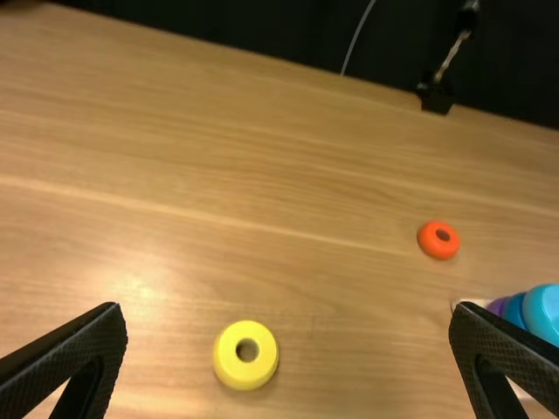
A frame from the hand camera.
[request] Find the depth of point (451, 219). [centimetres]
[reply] Roughly 41.2 cm.
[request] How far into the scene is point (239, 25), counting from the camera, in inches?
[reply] 22.5 in from the camera.
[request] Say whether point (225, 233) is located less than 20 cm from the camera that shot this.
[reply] No.
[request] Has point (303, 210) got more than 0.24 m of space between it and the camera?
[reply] Yes.
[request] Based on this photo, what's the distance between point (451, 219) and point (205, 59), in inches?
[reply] Approximately 16.4 in.
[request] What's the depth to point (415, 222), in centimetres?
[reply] Roughly 39.4 cm.
